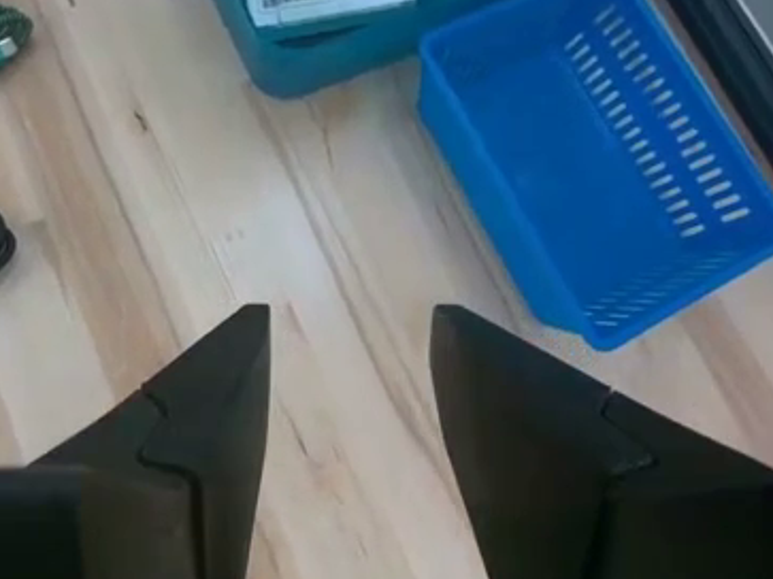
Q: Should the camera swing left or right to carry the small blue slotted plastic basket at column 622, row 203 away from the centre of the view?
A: left
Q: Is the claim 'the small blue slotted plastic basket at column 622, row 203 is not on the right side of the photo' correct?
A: no
